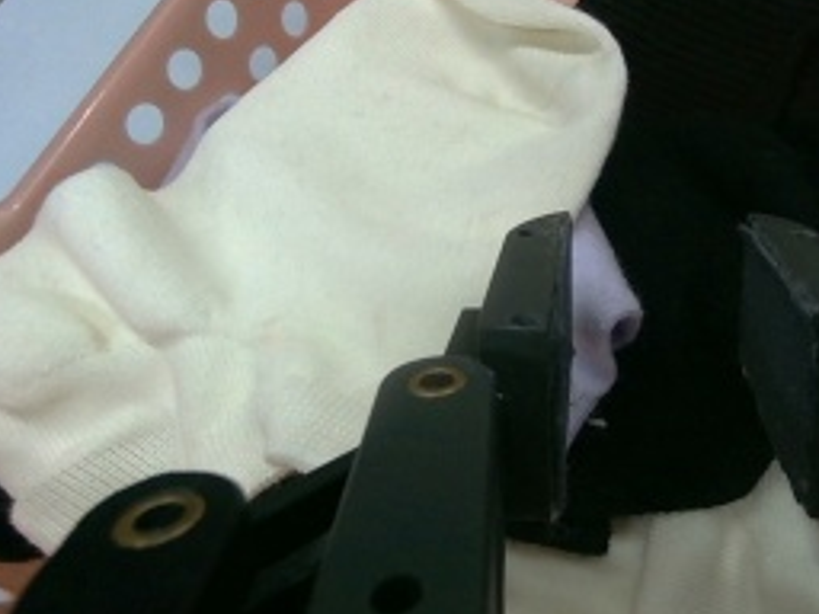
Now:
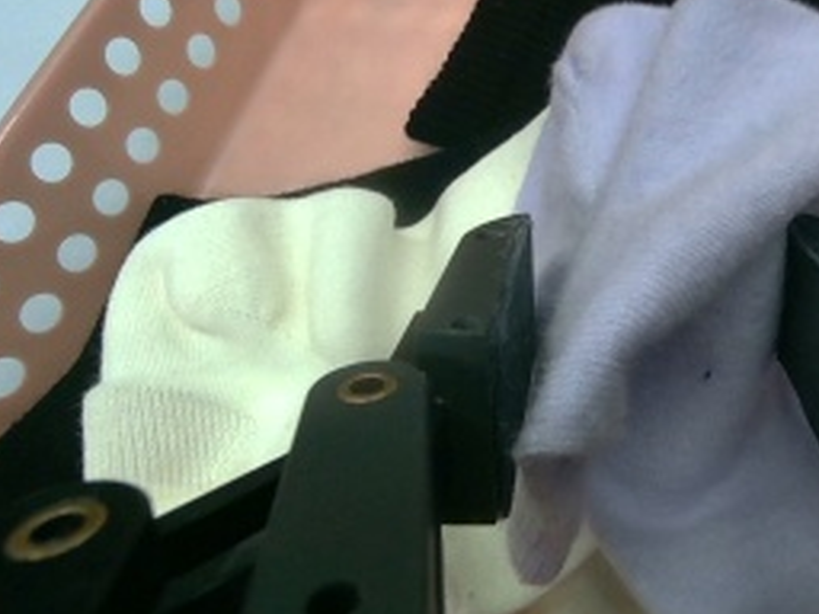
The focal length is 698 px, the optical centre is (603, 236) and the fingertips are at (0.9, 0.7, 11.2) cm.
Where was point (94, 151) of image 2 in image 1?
[185, 114]
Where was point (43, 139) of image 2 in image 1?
[138, 100]
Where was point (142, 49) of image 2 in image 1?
[240, 13]
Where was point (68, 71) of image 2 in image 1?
[169, 32]
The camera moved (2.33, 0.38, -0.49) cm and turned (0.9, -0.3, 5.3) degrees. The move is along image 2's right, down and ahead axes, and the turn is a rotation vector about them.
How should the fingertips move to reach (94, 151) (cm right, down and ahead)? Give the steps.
Match in image 1: (185, 114)
Lens distortion: small
With the camera's turn undone = (185, 114) rotated by (-0.9, 0.3, -5.3) degrees = (182, 164)
Parallax in x = 182 - 94 = 88 px
Pixels from centre = 182 - 603 = -421 px
Depth = (focal length * move right - pixels from centre * move ahead) / parallax = (698 * 2.33 - (-421) * (-0.49)) / 88 = (1626.34 - 206.29) / 88 = 1420.05 / 88 = 16.1 cm
Right of the camera: about -11.9 cm
Down from the camera: about -2.0 cm
Offset = (right, down, depth) - fingertips = (-11.9, -2.0, 16.1) - (0.9, 0.7, 11.2) = (-12.8, -2.7, 4.9) cm
Between the fingers? no
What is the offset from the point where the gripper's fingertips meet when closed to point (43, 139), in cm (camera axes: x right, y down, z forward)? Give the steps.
Match in image 1: (138, 100)
Lens distortion: small
With the camera's turn undone = (138, 100) rotated by (-0.9, 0.3, -5.3) degrees = (134, 155)
Parallax in x = 134 - 43 = 91 px
Pixels from centre = 134 - 603 = -469 px
Depth = (focal length * move right - pixels from centre * move ahead) / parallax = (698 * 2.33 - (-469) * (-0.49)) / 91 = (1626.34 - 229.81) / 91 = 1396.53 / 91 = 15.3 cm
Right of the camera: about -12.4 cm
Down from the camera: about -2.2 cm
Offset = (right, down, depth) - fingertips = (-12.4, -2.2, 15.3) - (0.9, 0.7, 11.2) = (-13.3, -2.9, 4.1) cm
Between the fingers? no
